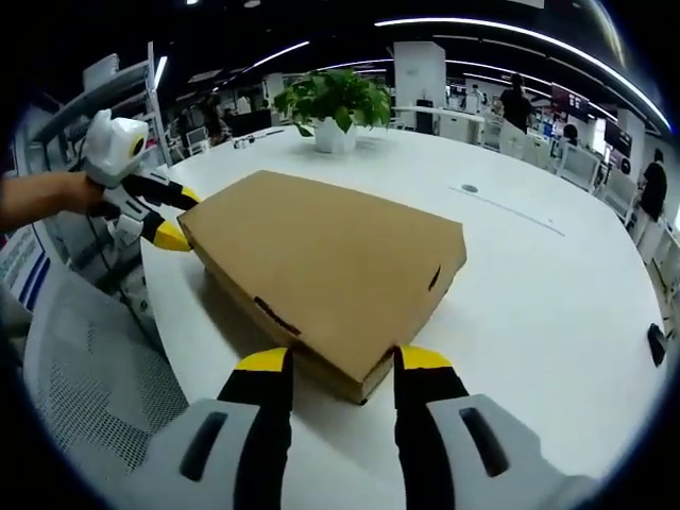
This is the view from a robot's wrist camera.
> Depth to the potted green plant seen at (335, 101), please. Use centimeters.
Roughly 53.3 centimeters
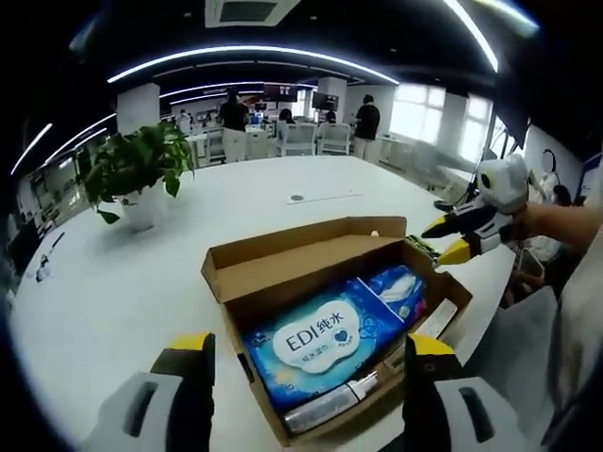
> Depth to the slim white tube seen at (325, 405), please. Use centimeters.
Roughly 15.6 centimeters
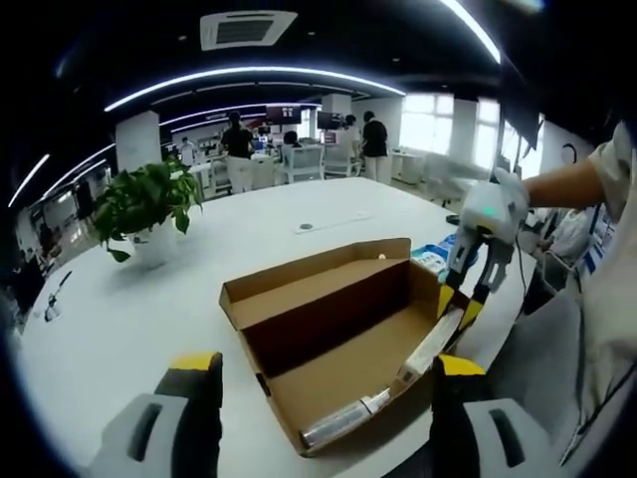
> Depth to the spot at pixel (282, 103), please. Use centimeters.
Roughly 497.5 centimeters
